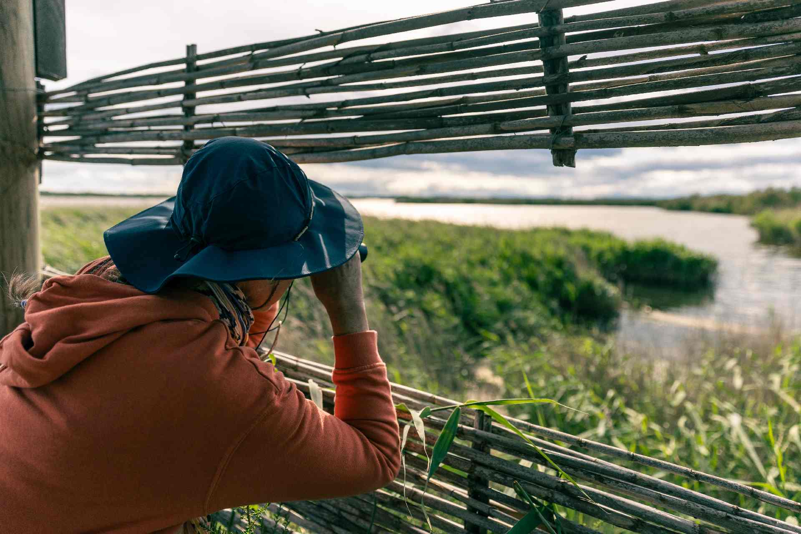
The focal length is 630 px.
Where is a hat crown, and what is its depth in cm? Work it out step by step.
Position in the image: (242, 196)
Edges: (176, 195), (311, 197)
Apparent span = √((311 - 176)² + (197 - 195)²) = 135 px
Actual span ≈ 18.2 cm
Depth = focal length · actual span / apparent span = 630 · 18.2 / 135 = 84.9 cm
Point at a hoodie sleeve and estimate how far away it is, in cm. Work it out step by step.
Position in the image: (318, 436)
Edges: (207, 512), (389, 385)
Apparent span = √((389 - 207)² + (512 - 385)²) = 222 px
Actual span ≈ 30.1 cm
Depth = focal length · actual span / apparent span = 630 · 30.1 / 222 = 85.4 cm
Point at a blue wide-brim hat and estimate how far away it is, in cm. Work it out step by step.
Position in the image: (238, 221)
Edges: (103, 238), (356, 209)
Apparent span = √((356 - 103)² + (238 - 209)²) = 255 px
Actual span ≈ 34.7 cm
Depth = focal length · actual span / apparent span = 630 · 34.7 / 255 = 85.7 cm
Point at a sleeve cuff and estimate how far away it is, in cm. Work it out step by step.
Position in the image: (356, 349)
Edges: (335, 354), (377, 344)
Apparent span = √((377 - 335)² + (354 - 344)²) = 43 px
Actual span ≈ 6.8 cm
Depth = focal length · actual span / apparent span = 630 · 6.8 / 43 = 99.6 cm
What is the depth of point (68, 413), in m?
0.783
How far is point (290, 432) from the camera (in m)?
0.812
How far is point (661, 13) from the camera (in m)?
1.019
